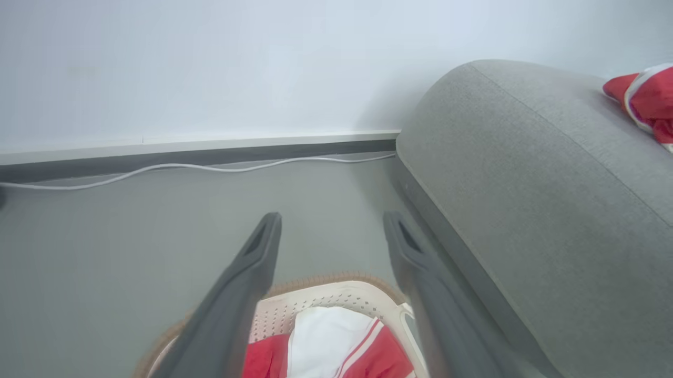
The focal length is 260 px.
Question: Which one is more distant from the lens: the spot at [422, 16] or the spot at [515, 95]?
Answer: The spot at [422, 16]

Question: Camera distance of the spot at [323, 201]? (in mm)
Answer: About 602 mm

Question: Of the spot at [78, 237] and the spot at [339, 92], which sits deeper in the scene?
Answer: The spot at [339, 92]

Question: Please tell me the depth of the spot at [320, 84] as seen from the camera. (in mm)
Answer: About 543 mm

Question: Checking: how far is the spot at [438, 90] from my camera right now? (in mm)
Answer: About 497 mm

